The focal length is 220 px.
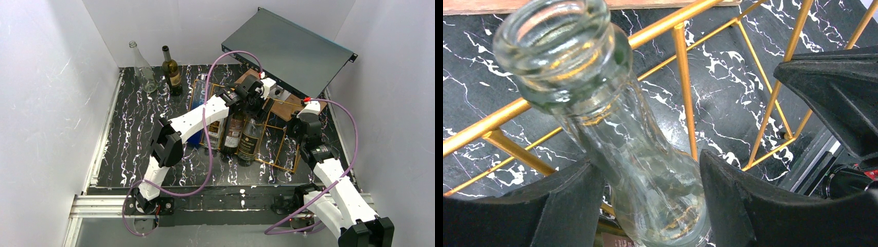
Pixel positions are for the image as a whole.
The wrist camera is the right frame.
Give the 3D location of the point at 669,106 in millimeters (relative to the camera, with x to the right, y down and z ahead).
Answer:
(17, -27, 305)

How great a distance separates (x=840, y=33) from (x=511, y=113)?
0.464m

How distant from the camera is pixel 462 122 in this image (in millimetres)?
255

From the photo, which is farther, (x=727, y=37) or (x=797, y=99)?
(x=797, y=99)

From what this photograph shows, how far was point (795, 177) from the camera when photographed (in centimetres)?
35.4

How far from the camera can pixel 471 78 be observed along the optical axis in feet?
0.830

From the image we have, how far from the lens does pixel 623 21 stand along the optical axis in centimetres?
28.2

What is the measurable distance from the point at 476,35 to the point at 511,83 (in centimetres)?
6.3

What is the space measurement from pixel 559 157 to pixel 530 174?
0.133 feet

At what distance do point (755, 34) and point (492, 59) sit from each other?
34.8cm

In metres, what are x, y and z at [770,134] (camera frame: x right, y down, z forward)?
(0.178, 0.014, 0.343)

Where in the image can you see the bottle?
[648,170]

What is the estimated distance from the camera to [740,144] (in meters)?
0.334

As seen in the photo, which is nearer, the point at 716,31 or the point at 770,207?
the point at 770,207

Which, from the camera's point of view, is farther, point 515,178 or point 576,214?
point 515,178

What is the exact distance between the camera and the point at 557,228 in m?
0.073

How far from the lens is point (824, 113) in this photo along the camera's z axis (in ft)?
0.509

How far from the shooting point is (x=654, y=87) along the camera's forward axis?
0.299 m
